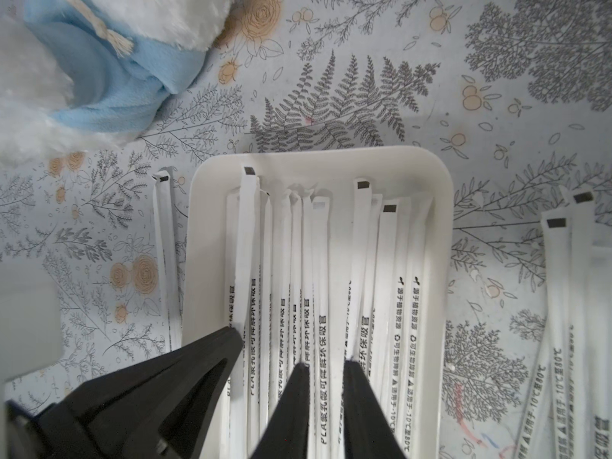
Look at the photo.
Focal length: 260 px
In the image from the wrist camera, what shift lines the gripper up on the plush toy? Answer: left 16.3 cm, up 9.5 cm
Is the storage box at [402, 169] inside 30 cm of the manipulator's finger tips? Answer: yes
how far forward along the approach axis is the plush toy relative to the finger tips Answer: 12.1 cm
